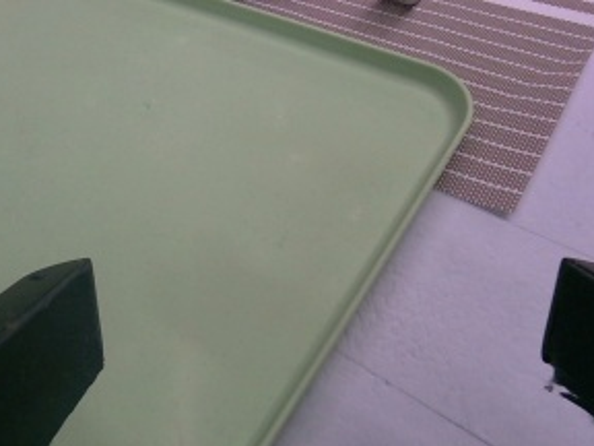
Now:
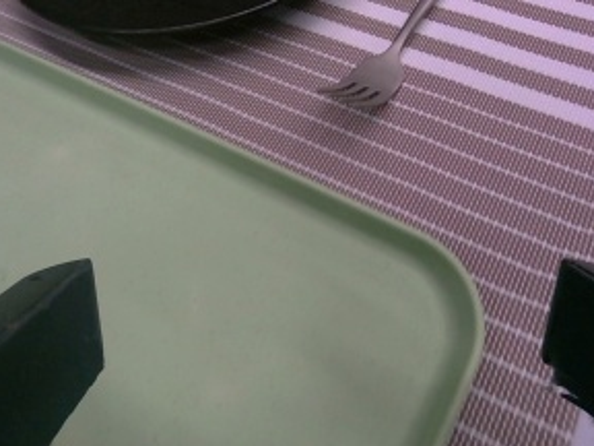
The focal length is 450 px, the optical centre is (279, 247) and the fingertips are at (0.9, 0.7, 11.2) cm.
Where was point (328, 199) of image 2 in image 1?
[367, 49]
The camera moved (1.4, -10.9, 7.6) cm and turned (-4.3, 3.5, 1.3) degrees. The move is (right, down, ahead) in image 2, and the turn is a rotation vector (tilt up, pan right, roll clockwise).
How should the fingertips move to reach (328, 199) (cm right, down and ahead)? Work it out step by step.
In image 1: (367, 49)
Lens distortion: small
Without the rotation = (367, 49) rotated by (4.3, -3.5, -1.3) degrees = (336, 8)
Shift in y = 8 - 199 = -191 px
Pixels from centre = 8 - 247 = -239 px
Depth = (focal length * move down - pixels from centre * move ahead) / shift = (450 * (-10.9) - (-239) * 7.6) / (-191) = (-4905 - (-1816.4)) / (-191) = -3088.6 / (-191) = 16.2 cm
Right of the camera = (x - centre x) * depth / focal length = (328 - 279) * 16.2 / 450 = 1.8 cm
Down from the camera = (y - centre y) * depth / focal length = (199 - 247) * 16.2 / 450 = -1.7 cm
Offset = (right, down, depth) - fingertips = (1.8, -1.7, 16.2) - (0.9, 0.7, 11.2) = (0.9, -2.4, 5.0) cm
Is that point where the fingertips would close? no
